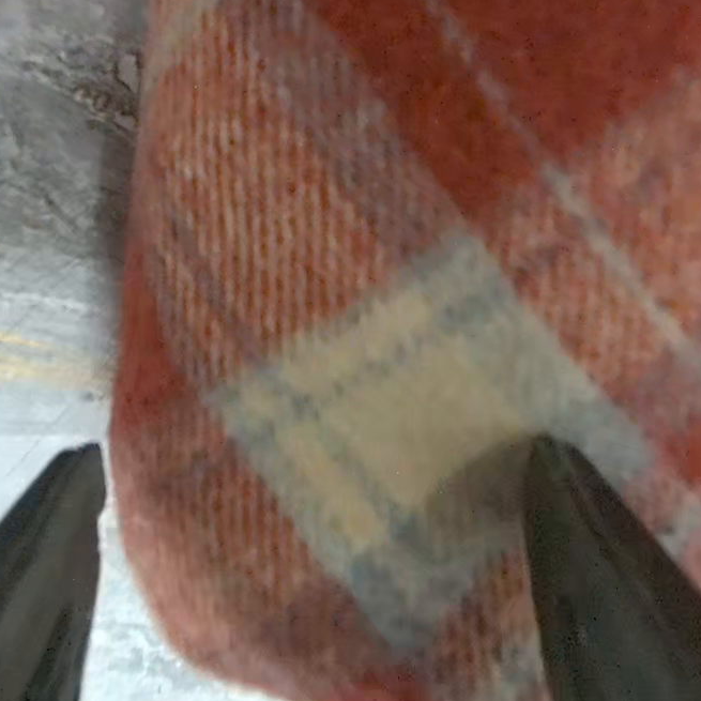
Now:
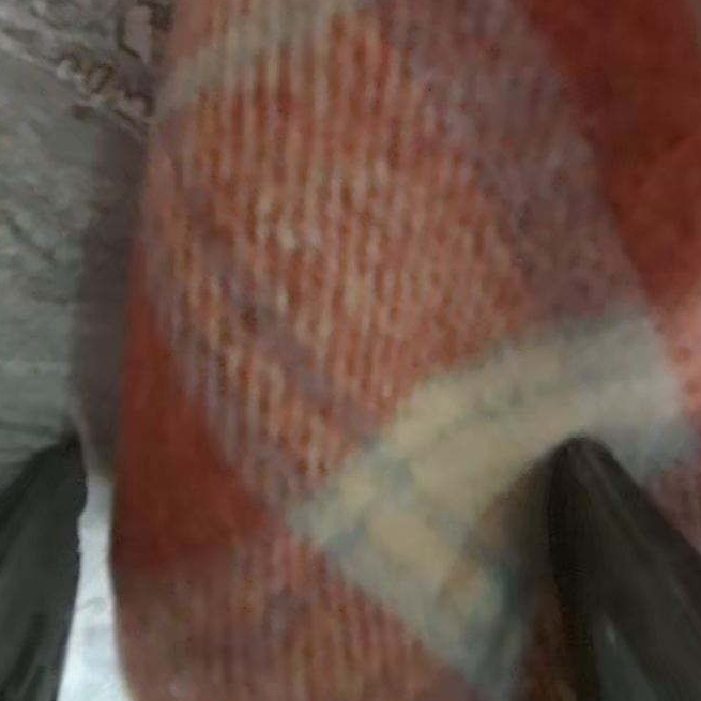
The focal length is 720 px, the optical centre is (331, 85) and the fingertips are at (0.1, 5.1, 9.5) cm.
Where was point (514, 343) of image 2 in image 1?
[379, 294]
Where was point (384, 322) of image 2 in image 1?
[258, 256]
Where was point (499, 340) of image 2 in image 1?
[365, 292]
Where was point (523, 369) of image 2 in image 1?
[394, 320]
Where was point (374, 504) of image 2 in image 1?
[277, 423]
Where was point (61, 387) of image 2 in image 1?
[82, 322]
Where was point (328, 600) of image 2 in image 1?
[235, 474]
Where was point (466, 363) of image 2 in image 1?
[340, 316]
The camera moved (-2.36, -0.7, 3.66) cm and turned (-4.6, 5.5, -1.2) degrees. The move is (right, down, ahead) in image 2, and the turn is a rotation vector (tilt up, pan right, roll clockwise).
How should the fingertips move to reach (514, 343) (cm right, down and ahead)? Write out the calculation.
Same point in image 1: (379, 294)
Lens distortion: small
Without the rotation = (379, 294) rotated by (4.6, -5.5, 1.2) degrees = (306, 233)
Shift in x = 306 − 514 = -208 px
Pixels from centre = 306 − 331 = -25 px
Depth = (focal length × move right − pixels from centre × move ahead) ÷ shift = (720 × (-2.36) − (-25) × 3.66) ÷ (-208) = (-1699.2 − (-91.5)) ÷ (-208) = -1607.7 ÷ (-208) = 7.7 cm
Right of the camera ≈ 2.0 cm
Down from the camera ≈ 2.6 cm
From the fingertips = (right, down, depth) − fingertips = (2.0, 2.6, 7.7) − (0.1, 5.1, 9.5) = (1.9, -2.5, -1.8) cm
Between the fingers? no
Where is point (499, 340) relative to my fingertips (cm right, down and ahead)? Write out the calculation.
Same point in image 1: (365, 292)
Lens distortion: small
Without the rotation = (365, 292) rotated by (4.6, -5.5, 1.2) degrees = (292, 231)
Shift in x = 292 − 499 = -207 px
Pixels from centre = 292 − 331 = -39 px
Depth = (focal length × move right − pixels from centre × move ahead) ÷ shift = (720 × (-2.36) − (-39) × 3.66) ÷ (-207) = (-1699.2 − (-142.74)) ÷ (-207) = -1556.46 ÷ (-207) = 7.5 cm
Right of the camera ≈ 1.8 cm
Down from the camera ≈ 2.5 cm
From the fingertips = (right, down, depth) − fingertips = (1.8, 2.5, 7.5) − (0.1, 5.1, 9.5) = (1.7, -2.6, -2.0) cm
Between the fingers? no
